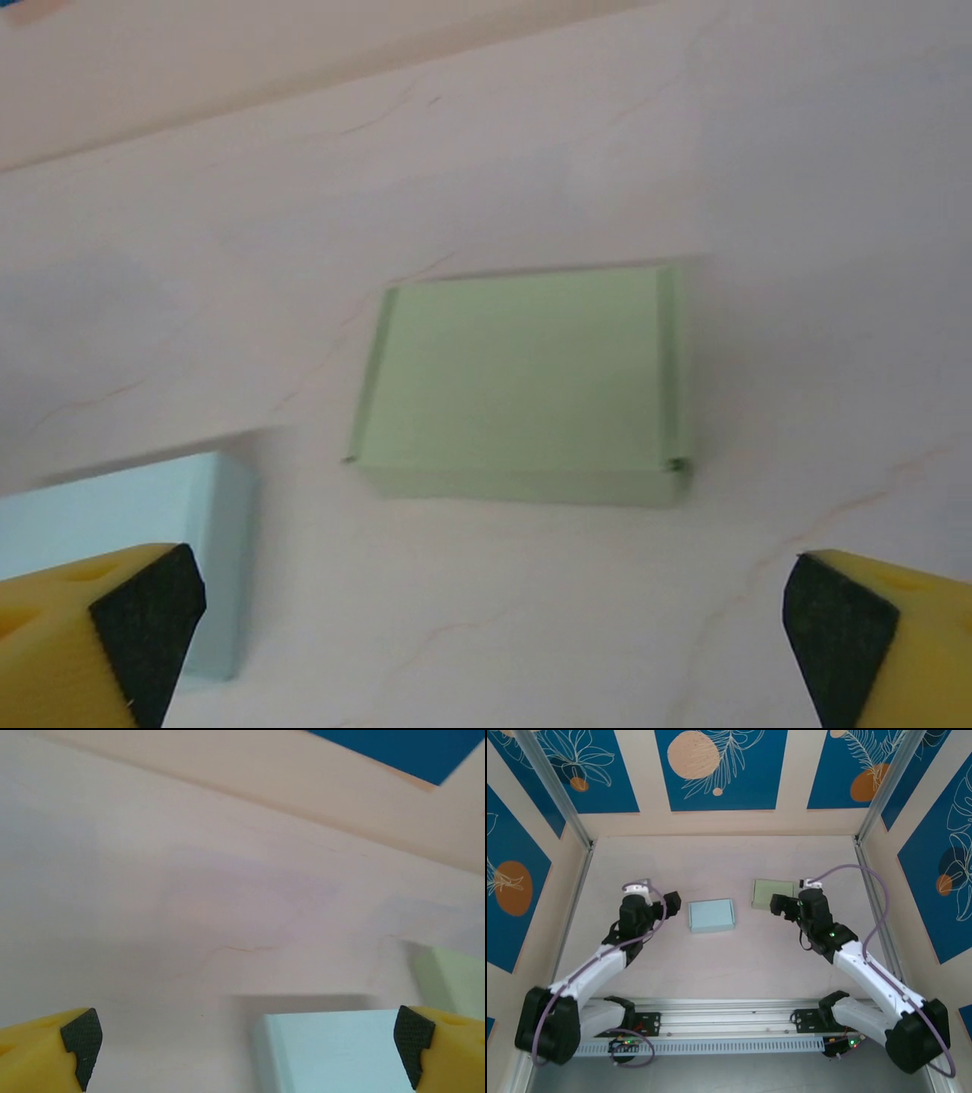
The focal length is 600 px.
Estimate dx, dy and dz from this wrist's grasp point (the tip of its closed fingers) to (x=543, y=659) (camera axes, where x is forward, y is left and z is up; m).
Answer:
(0.156, -0.025, -0.091)

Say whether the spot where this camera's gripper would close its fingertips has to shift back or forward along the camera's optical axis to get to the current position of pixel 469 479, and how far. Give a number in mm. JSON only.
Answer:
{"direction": "forward", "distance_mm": 176}

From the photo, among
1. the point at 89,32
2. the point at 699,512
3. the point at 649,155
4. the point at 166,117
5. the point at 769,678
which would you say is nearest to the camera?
the point at 769,678

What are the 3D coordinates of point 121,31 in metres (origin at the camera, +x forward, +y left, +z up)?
(0.483, 0.295, 0.273)

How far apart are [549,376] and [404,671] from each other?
0.478 ft

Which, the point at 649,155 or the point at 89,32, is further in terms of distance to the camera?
the point at 89,32

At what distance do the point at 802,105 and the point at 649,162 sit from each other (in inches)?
3.83

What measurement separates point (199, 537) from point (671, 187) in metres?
0.32

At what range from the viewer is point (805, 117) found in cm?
35.7

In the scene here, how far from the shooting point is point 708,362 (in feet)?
0.97

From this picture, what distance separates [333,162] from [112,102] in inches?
9.79

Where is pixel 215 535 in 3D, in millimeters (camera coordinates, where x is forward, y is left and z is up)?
(292, 132, -84)

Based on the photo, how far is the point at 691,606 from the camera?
9.65 inches

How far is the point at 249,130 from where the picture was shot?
51.7cm

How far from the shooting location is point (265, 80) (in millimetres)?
519

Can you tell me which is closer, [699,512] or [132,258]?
[699,512]

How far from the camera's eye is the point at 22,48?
0.50m

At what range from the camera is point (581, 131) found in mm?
403

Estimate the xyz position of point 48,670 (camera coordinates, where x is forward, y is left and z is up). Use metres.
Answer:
(0.064, 0.047, -0.033)

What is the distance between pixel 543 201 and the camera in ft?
1.25

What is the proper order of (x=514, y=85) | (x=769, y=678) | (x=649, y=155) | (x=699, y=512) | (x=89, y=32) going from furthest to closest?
(x=89, y=32) > (x=514, y=85) > (x=649, y=155) > (x=699, y=512) > (x=769, y=678)

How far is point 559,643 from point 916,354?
0.681 ft

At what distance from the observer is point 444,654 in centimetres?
26.2

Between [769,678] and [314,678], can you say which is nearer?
[769,678]

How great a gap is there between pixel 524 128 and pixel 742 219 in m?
0.17

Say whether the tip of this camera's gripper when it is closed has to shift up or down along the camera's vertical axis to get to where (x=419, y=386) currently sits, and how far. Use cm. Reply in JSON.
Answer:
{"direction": "up", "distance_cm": 2.3}

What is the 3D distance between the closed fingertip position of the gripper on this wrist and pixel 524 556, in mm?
189
